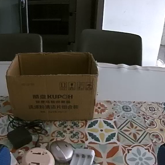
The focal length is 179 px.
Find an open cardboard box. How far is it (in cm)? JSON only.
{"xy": [52, 92], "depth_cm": 43.6}
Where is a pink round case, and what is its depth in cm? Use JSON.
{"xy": [39, 161], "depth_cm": 35.3}
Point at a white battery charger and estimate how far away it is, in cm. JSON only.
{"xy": [81, 162], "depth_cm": 38.1}
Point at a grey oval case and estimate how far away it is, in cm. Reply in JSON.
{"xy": [61, 150], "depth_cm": 38.6}
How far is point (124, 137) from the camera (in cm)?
46.8
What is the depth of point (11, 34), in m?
0.863
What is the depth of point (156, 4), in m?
1.401
